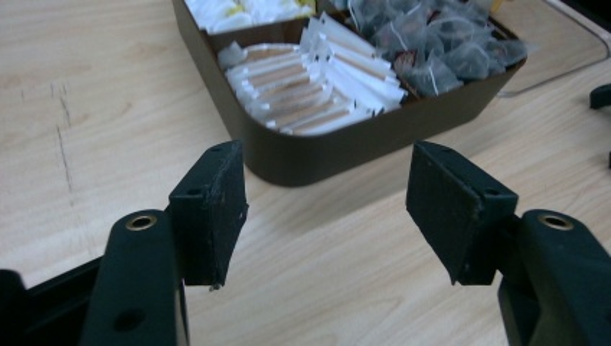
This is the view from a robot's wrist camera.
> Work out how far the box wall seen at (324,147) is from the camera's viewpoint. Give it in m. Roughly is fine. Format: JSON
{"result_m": 0.20}
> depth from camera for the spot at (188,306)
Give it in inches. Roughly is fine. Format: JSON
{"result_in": 7}
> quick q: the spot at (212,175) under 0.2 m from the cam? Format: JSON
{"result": true}
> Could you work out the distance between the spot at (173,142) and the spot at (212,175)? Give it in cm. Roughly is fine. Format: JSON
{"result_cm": 18}
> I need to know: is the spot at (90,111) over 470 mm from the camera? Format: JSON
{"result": false}
